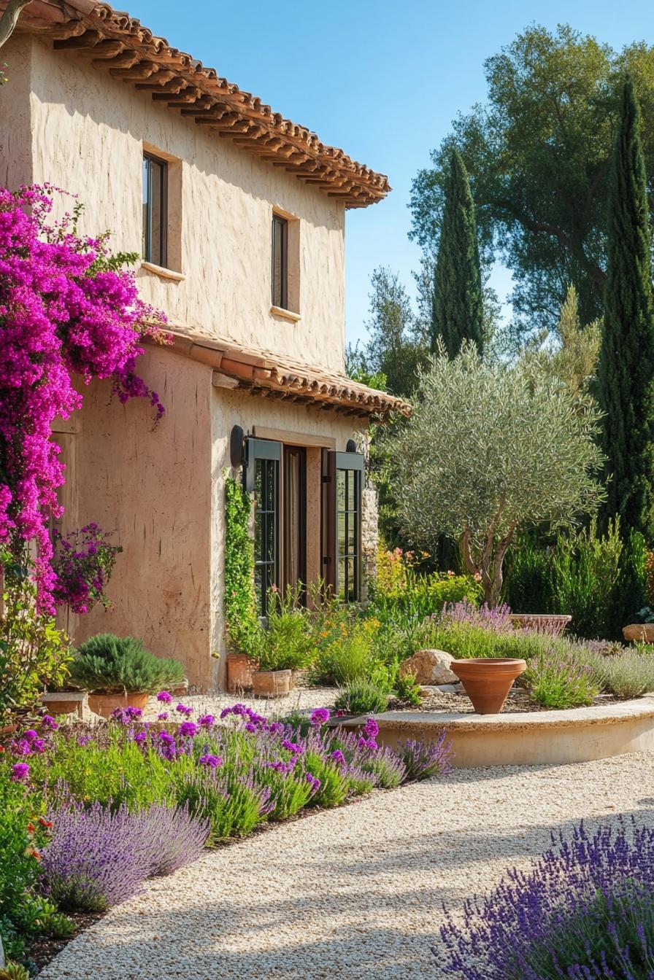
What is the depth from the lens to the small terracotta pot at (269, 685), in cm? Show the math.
Edges: (252, 684), (291, 684)
True size across the view ~ 36.0 cm
Size in the image = 291 - 252 = 39 px
Focal length ~ 1070 px
Distance from the camera = focal length * true size / size in the image = 1070 * 36.0 / 39 = 987.7 cm
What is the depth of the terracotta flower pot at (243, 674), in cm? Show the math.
Edges: (241, 654), (241, 694)
True size across the view ~ 38.0 cm
Size in the image = 694 - 654 = 40 px
Distance from the camera = focal length * true size / size in the image = 1070 * 38.0 / 40 = 1016.5 cm
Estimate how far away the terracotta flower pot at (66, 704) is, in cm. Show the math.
Edges: (41, 703), (84, 704)
True size across the view ~ 33.2 cm
Size in the image = sqrt((84 - 41)**2 + (704 - 703)**2) = 43 px
Distance from the camera = focal length * true size / size in the image = 1070 * 33.2 / 43 = 826.1 cm
